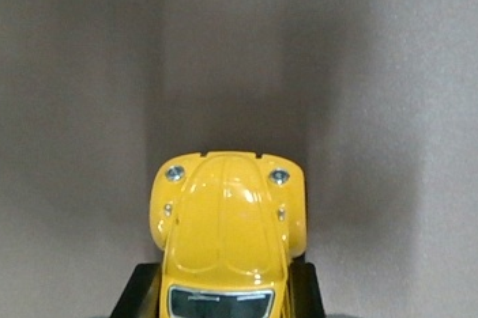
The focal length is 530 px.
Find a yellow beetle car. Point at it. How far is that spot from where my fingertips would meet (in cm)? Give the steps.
Where the fingertips would meet: pixel (226, 288), depth ≈ 16.4 cm
Yellow beetle car: pixel (228, 209), depth ≈ 13.7 cm
Forward = object depth − fingertip depth = 13.7 − 16.4 = -2.7 cm
Right of the fingertips ≈ 0.2 cm
Down from the fingertips ≈ -3.0 cm
Distance = √(forward² + right² + down²) = √((-2.7)² + 0.2² + (-3.0)²) = 4.0 cm
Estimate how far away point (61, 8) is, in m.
0.17
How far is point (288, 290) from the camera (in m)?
0.14
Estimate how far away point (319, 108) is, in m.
0.17
